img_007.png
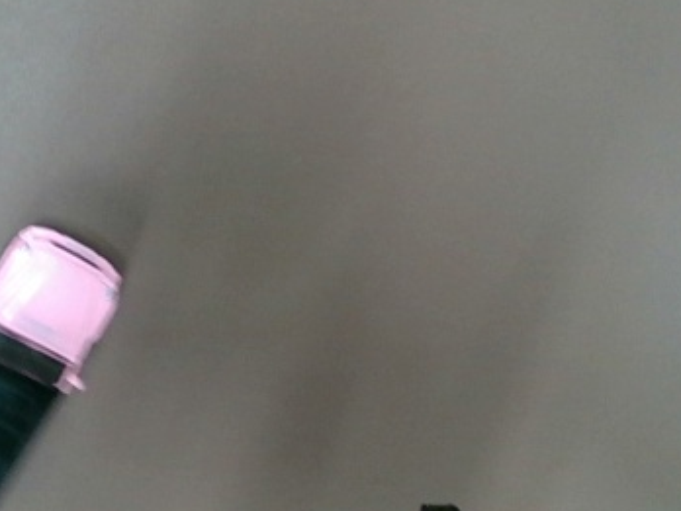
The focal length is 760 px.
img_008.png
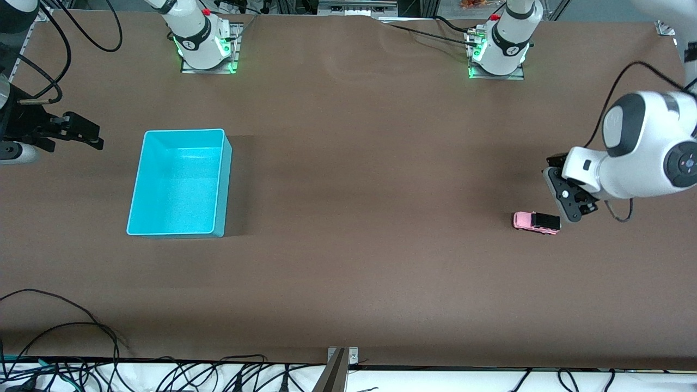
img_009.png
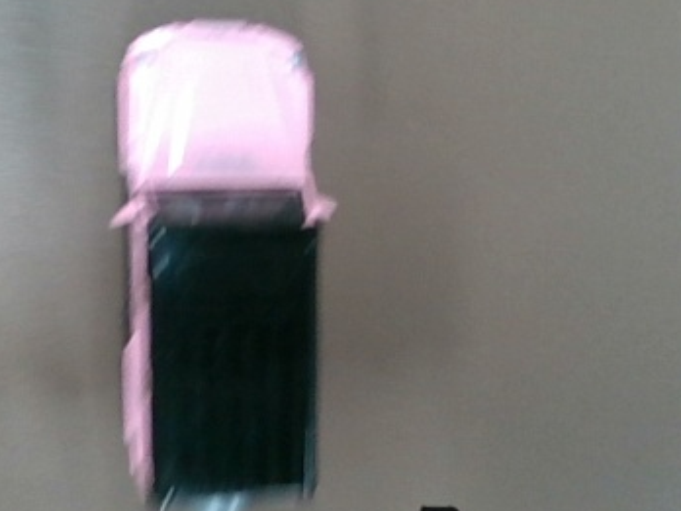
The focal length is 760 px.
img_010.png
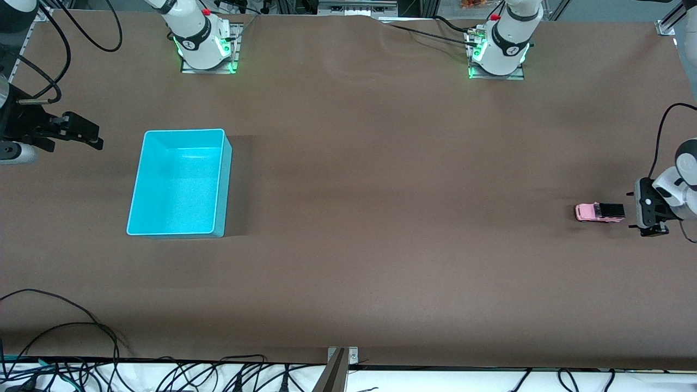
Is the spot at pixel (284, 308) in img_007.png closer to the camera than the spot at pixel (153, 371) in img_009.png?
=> nope
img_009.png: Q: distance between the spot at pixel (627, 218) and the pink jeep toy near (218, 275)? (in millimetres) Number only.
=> 141
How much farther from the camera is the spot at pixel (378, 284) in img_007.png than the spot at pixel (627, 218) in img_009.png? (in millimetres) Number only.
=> 114
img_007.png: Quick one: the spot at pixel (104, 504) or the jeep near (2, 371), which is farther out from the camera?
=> spot at pixel (104, 504)
